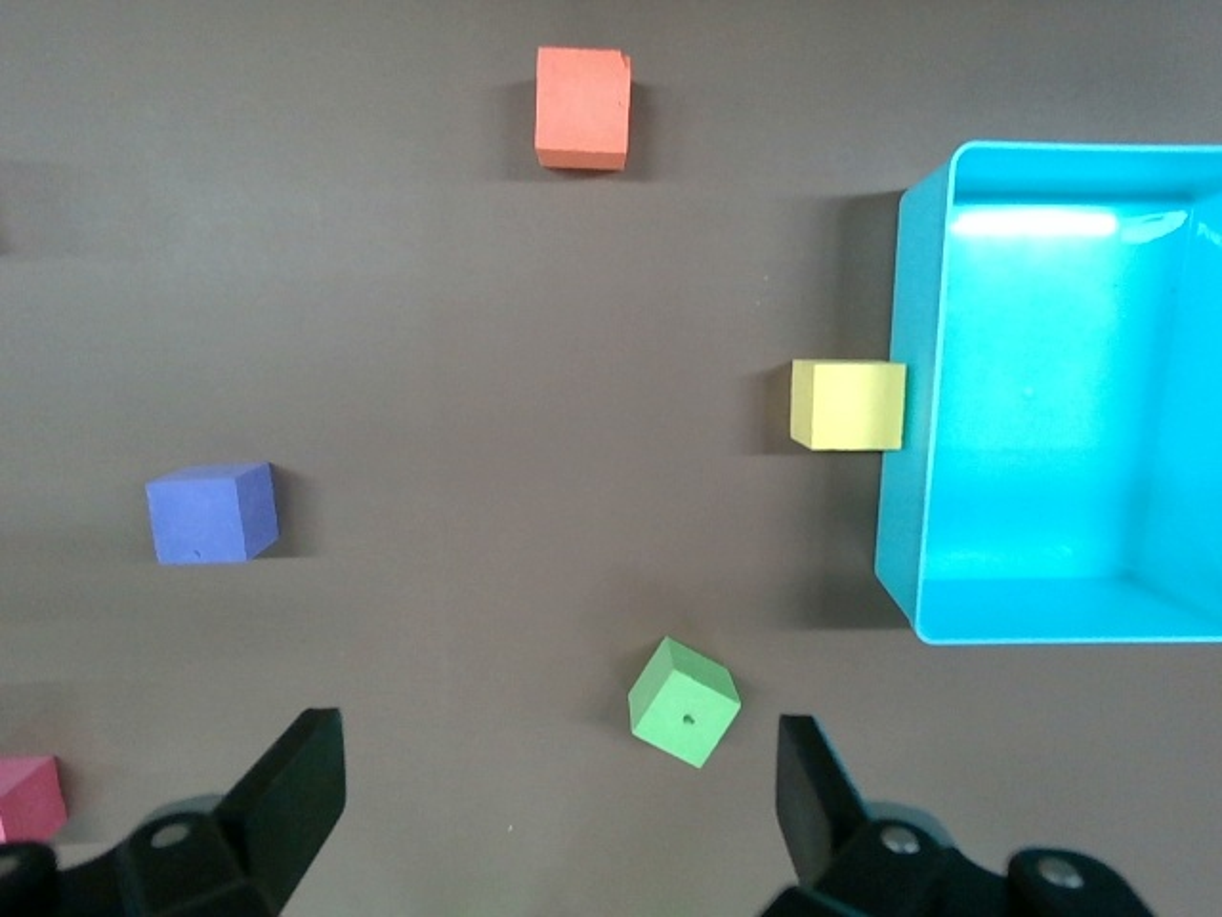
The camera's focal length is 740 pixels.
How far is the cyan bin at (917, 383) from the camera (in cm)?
47.8
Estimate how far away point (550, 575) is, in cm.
58.6
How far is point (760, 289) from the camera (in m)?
0.550
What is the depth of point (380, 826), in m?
0.621
